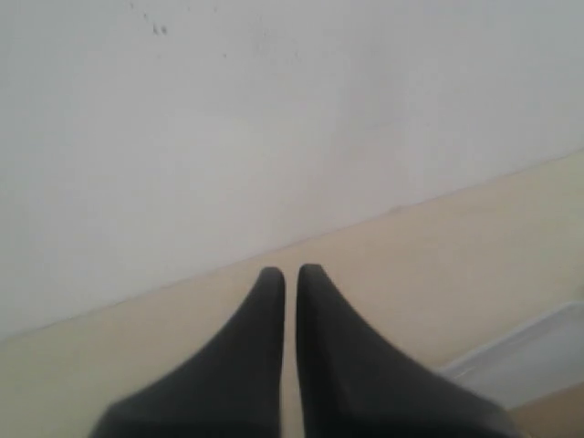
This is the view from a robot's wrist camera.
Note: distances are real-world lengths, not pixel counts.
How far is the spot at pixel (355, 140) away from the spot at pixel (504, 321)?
About 314 mm.

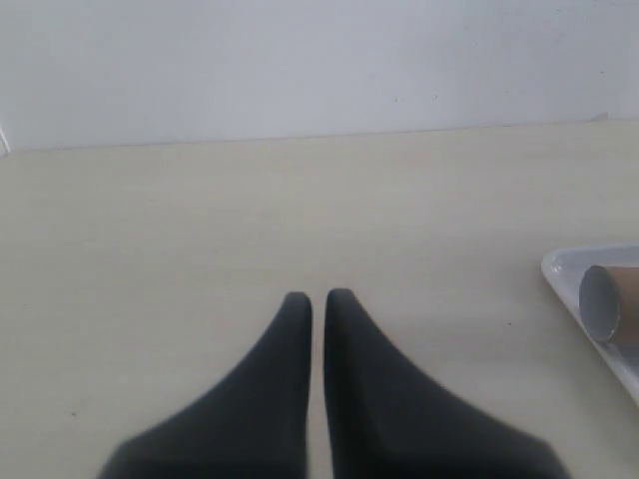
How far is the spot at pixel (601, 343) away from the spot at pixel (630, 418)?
About 58 mm.

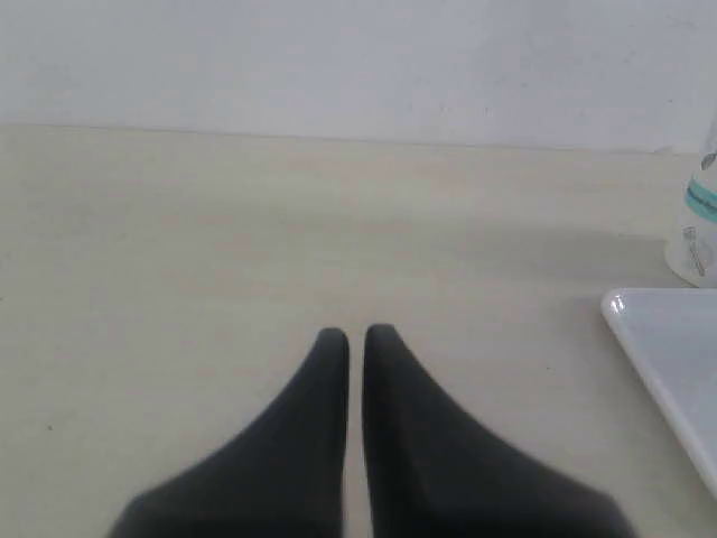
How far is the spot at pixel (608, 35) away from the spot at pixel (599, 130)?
About 117 mm.

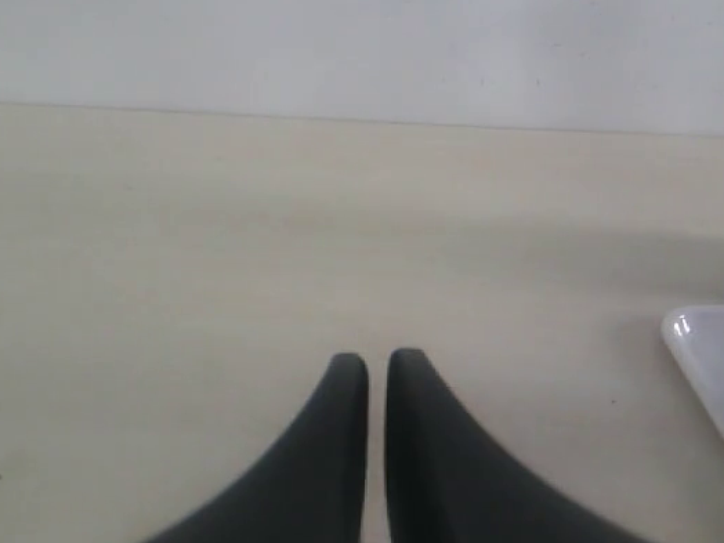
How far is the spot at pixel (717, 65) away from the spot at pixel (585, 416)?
About 462 mm.

